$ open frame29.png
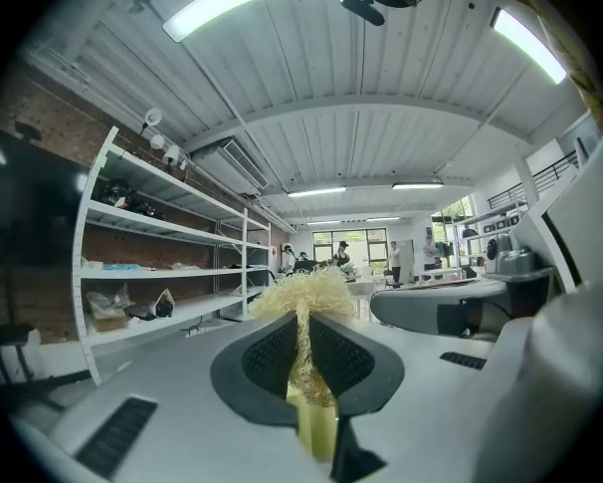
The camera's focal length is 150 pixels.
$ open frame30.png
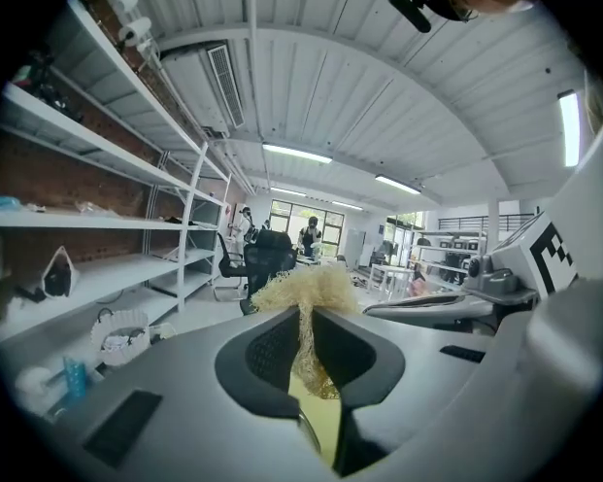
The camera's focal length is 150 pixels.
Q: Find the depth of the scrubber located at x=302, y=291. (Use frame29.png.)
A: 0.4 feet.
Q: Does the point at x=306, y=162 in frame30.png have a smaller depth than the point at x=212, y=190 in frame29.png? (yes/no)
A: No.
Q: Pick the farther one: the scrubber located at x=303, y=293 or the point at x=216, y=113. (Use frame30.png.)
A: The point at x=216, y=113.
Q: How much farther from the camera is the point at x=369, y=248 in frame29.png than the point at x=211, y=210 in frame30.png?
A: 9.5 feet.
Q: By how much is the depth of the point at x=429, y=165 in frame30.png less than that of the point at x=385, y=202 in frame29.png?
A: 7.2 feet.
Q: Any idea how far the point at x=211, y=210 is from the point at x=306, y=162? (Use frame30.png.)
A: 7.5 feet.
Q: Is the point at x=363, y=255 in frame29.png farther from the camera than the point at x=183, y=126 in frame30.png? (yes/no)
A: Yes.
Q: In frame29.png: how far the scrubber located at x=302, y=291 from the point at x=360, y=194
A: 13.9 feet.
